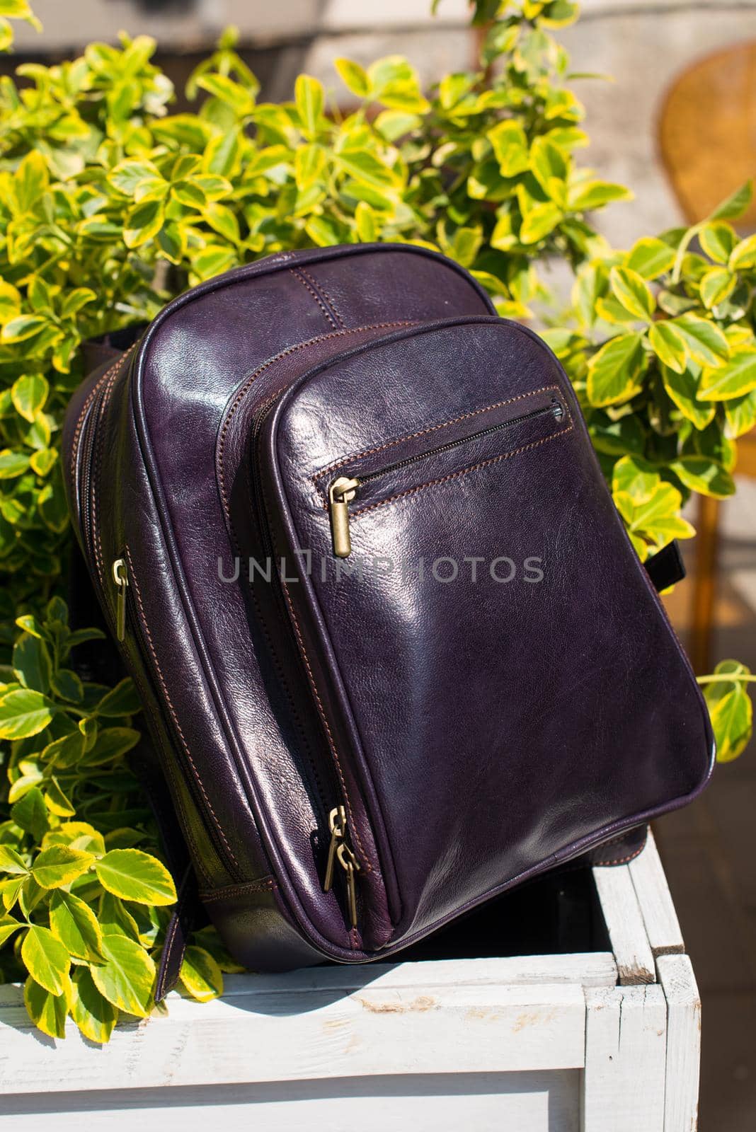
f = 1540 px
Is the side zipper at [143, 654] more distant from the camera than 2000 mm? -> No
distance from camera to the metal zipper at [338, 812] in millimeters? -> 800 mm
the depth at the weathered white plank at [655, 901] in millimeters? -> 901 mm
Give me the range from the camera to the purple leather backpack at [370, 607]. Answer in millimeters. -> 789 mm
